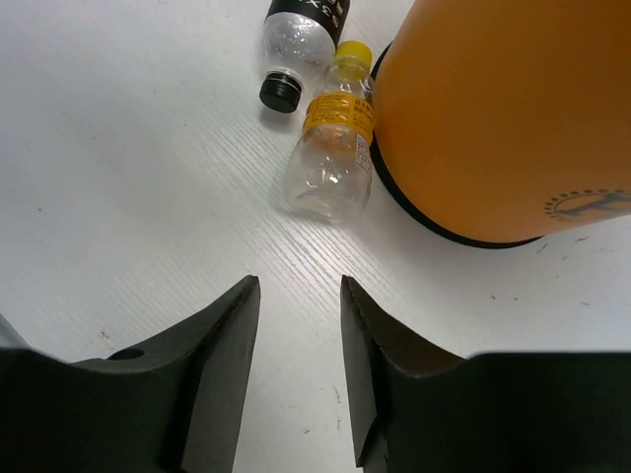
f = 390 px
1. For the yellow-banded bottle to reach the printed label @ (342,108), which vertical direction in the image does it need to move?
up
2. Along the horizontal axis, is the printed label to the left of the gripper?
no
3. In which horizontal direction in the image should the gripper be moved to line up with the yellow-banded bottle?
right
